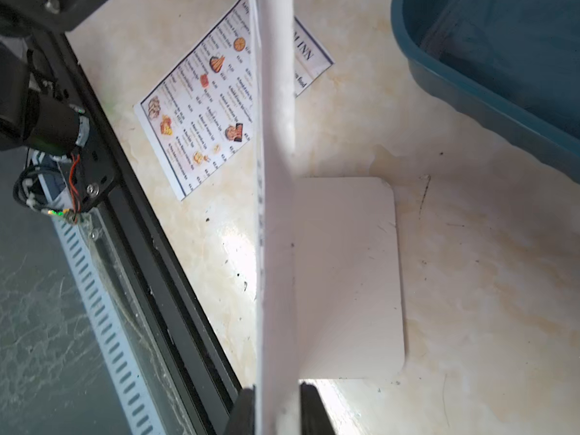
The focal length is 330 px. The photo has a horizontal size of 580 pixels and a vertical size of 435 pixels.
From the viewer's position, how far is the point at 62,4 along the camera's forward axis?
0.15m

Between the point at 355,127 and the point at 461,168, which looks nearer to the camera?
the point at 461,168

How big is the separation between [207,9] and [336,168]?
24.7 centimetres

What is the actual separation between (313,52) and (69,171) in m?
0.32

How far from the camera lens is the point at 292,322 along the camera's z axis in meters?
0.08

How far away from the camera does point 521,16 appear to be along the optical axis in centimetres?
26.6

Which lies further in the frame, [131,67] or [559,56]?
[131,67]

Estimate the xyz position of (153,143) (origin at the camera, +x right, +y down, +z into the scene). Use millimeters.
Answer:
(-161, -82, 381)

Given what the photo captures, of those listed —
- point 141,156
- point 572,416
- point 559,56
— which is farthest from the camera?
point 141,156

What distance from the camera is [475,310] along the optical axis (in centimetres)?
24.8

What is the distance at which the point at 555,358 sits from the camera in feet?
0.75

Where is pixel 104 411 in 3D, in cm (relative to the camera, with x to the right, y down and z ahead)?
(-20.2, 19.7, 34.5)

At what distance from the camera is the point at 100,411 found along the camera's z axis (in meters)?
0.35

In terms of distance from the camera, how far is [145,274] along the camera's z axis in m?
0.36

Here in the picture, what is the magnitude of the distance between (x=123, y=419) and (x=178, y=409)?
71mm

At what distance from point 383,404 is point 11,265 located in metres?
0.49

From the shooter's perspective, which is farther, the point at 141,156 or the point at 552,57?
the point at 141,156

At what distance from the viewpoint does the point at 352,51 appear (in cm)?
31.1

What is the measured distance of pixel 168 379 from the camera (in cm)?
32.5

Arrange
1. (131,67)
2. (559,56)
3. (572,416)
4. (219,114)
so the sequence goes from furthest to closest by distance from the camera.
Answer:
(131,67), (219,114), (559,56), (572,416)

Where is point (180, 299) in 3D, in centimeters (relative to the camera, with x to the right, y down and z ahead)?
(-11.7, 8.1, 34.1)

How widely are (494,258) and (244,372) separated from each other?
23.0 cm

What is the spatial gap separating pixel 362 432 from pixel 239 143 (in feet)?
0.89
